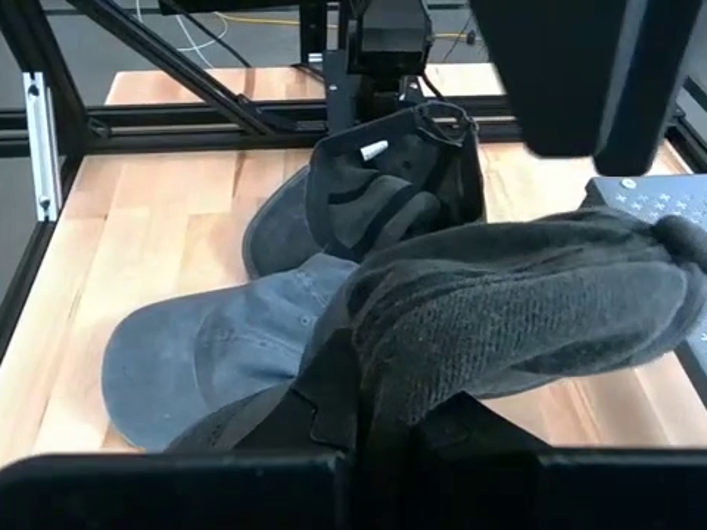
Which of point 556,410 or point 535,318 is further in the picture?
point 556,410

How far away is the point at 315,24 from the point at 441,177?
3.457 feet

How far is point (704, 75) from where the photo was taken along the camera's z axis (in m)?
2.411

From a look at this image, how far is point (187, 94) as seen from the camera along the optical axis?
0.633 m

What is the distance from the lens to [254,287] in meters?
0.382

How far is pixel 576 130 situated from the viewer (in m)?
0.083

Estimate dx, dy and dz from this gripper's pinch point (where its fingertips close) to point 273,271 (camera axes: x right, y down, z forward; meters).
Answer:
(-0.079, -0.013, 0.335)

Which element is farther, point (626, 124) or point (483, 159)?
point (483, 159)

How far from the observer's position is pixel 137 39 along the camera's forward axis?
1.506 feet

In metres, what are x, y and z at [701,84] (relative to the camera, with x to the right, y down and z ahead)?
(1.623, -0.845, 2.335)

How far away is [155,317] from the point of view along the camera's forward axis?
1.246 feet

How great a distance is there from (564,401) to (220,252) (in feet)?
1.117

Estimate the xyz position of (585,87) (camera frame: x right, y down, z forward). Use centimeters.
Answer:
(3.7, -2.9, 8.0)

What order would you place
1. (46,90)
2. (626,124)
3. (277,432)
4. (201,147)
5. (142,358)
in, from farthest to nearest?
(201,147) > (46,90) > (142,358) > (626,124) > (277,432)

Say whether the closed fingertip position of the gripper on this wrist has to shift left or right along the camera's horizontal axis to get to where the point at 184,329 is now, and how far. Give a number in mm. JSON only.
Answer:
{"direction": "left", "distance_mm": 137}

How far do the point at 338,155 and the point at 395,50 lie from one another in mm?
121

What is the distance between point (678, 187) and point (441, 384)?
0.367m

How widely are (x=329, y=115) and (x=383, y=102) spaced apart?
0.072m

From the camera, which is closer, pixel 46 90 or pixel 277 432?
pixel 277 432

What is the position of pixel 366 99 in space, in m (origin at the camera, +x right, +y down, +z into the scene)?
(0.014, -0.195, 0.564)

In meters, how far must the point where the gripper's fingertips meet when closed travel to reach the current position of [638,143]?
0.083

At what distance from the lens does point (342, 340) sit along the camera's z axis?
96 millimetres

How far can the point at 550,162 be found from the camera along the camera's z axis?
0.594 m

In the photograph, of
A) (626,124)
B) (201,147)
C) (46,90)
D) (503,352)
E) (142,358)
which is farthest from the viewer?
(201,147)

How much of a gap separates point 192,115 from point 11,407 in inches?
15.09

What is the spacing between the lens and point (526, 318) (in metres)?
0.089

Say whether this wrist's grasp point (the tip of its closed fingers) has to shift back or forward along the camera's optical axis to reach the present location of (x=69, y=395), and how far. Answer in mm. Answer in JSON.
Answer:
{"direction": "forward", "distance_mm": 264}
